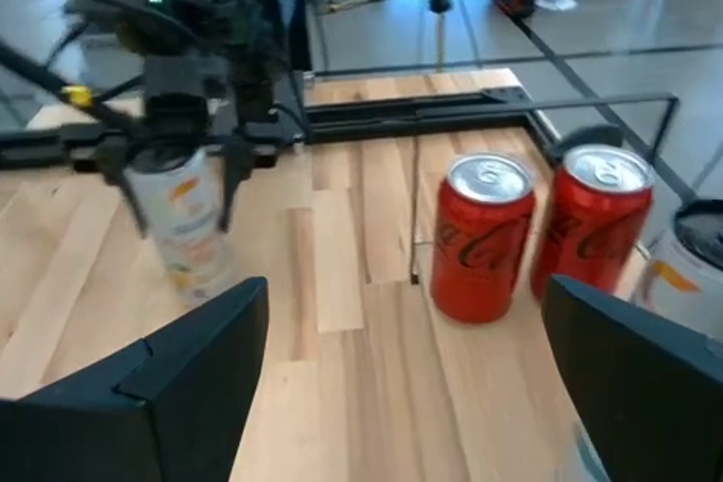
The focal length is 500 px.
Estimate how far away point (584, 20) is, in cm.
318.0
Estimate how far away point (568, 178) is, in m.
0.328
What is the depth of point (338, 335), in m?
0.435
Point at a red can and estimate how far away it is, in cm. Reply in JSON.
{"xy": [485, 198], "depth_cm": 30.9}
